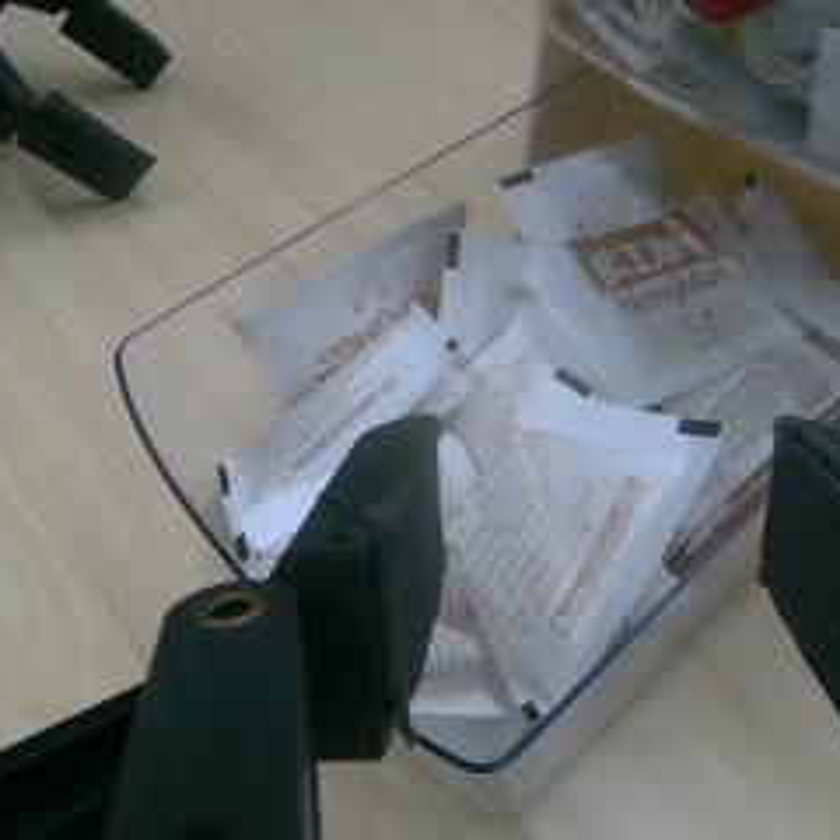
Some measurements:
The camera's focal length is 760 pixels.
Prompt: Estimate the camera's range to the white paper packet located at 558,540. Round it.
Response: about 6 inches

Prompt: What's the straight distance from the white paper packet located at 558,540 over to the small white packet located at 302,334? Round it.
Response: about 3 inches

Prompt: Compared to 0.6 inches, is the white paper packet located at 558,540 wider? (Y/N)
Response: Y

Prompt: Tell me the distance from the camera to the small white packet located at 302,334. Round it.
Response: about 7 inches

